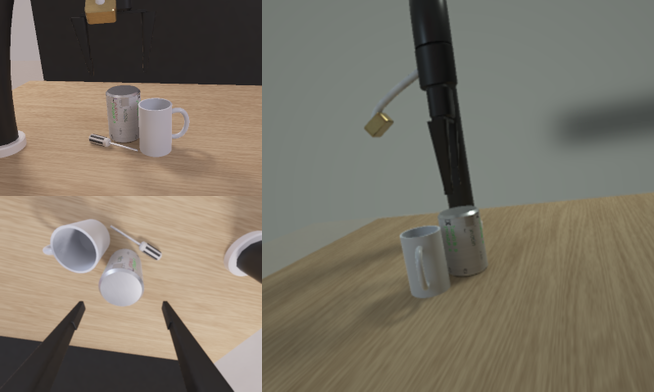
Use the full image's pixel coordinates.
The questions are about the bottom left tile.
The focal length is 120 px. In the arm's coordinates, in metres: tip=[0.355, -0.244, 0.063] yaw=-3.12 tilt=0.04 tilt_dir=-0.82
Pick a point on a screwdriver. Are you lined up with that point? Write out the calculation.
Screwdriver: pixel (144, 246)
Spot straight below the gripper: (125, 289)
Gap right in the picture ≈ 0.033 m
Gap up in the picture ≈ 0.041 m
Picture right, in the arm's axes = (cos(yaw), sin(yaw)) = (cos(-3.12), sin(-3.12)) = (-1.000, -0.022)
Picture up, in the arm's axes = (-sin(yaw), cos(yaw)) = (0.022, -1.000)
Move = gap right × picture right + gap up × picture up = 0.033 × (-1.000, -0.022) + 0.041 × (0.022, -1.000) = (-0.032, -0.042) m
New position = tip + move = (0.355, -0.244) + (-0.032, -0.042) = (0.323, -0.286) m
Length of the move = √((-0.032)² + (-0.042)²) = 0.053 m
Lined up (within 0.02 m)? 0.053 ≥ 0.02, so no
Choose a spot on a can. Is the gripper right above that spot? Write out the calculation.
Can: pixel (122, 278)
Spot straight below the gripper: (125, 289)
Gap right in the picture ≈ -0.004 m
Gap up in the picture ≈ 0.018 m
Picture right, in the arm's axes = (cos(yaw), sin(yaw)) = (cos(-3.12), sin(-3.12)) = (-1.000, -0.022)
Picture up, in the arm's axes = (-sin(yaw), cos(yaw)) = (0.022, -1.000)
Move = gap right × picture right + gap up × picture up = -0.004 × (-1.000, -0.022) + 0.018 × (0.022, -1.000) = (0.004, -0.018) m
New position = tip + move = (0.355, -0.244) + (0.004, -0.018) = (0.359, -0.262) m
Length of the move = √(0.004² + (-0.018)²) = 0.018 m
Lined up (within 0.02 m)? 0.018 < 0.02, so yes
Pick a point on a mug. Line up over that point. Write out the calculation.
Mug: pixel (79, 245)
Spot straight below the gripper: (125, 289)
Gap right in the picture ≈ -0.098 m
Gap up in the picture ≈ 0.044 m
Picture right, in the arm's axes = (cos(yaw), sin(yaw)) = (cos(-3.12), sin(-3.12)) = (-1.000, -0.022)
Picture up, in the arm's axes = (-sin(yaw), cos(yaw)) = (0.022, -1.000)
Move = gap right × picture right + gap up × picture up = -0.098 × (-1.000, -0.022) + 0.044 × (0.022, -1.000) = (0.099, -0.042) m
New position = tip + move = (0.355, -0.244) + (0.099, -0.042) = (0.454, -0.286) m
Length of the move = √(0.099² + (-0.042)²) = 0.108 m
Lined up to begin with (within 0.02 m)? 0.108 ≥ 0.02, so no
